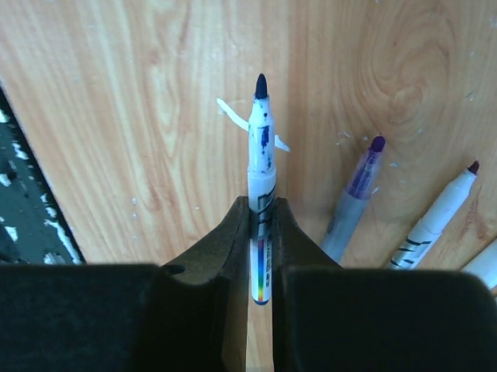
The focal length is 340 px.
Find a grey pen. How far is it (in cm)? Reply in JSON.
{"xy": [356, 195], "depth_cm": 13.2}
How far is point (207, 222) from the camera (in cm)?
16.8
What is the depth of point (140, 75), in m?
0.131
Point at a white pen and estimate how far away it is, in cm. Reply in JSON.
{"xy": [426, 232], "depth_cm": 13.7}
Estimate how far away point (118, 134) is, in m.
0.148
